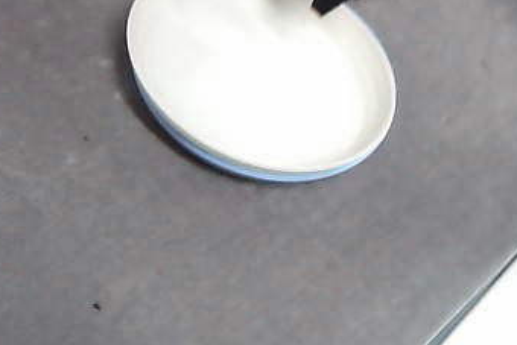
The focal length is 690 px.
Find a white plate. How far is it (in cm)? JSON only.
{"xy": [271, 88], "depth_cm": 51.9}
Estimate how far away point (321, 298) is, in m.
0.452
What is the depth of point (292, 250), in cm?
46.5
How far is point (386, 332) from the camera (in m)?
0.452
